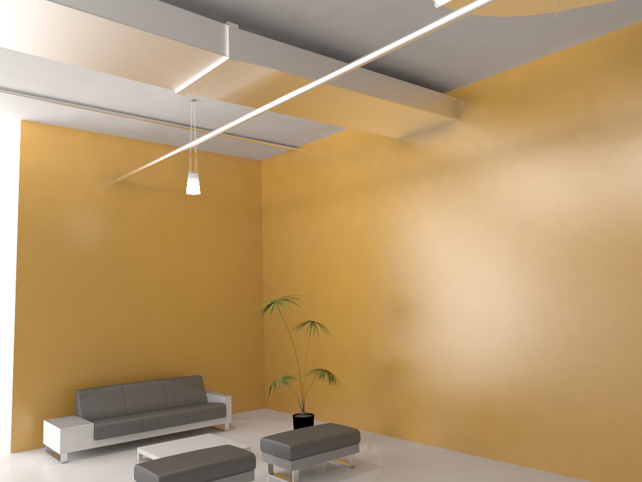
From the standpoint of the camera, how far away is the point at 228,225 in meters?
9.78

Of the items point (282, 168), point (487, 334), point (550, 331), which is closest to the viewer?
point (550, 331)

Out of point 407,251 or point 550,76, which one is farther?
point 407,251

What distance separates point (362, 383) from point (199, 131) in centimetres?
443

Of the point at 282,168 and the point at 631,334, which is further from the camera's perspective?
the point at 282,168

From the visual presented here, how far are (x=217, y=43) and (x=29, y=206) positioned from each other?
448cm

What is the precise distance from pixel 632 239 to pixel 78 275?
23.2 feet

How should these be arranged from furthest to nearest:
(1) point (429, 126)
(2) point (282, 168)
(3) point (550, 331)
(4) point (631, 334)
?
(2) point (282, 168), (1) point (429, 126), (3) point (550, 331), (4) point (631, 334)

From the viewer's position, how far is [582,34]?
223 inches

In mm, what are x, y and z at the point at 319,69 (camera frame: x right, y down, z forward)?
(-16, -1704, 5545)

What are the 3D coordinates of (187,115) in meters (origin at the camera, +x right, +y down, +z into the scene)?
(-1.87, -1.75, 7.79)

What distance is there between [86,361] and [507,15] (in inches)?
275

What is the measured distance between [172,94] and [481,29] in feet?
12.4

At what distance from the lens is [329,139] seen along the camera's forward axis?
8.91m

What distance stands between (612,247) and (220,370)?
6370 millimetres

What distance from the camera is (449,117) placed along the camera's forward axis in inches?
272

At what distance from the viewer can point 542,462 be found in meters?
5.97

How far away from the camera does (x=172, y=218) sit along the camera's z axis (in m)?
9.10

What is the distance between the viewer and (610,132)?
560cm

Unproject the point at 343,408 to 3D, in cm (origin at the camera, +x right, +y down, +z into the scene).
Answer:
(33, 251, 837)

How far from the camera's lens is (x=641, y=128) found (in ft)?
17.6

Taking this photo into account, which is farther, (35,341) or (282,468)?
(35,341)

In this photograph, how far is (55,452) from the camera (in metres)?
7.29
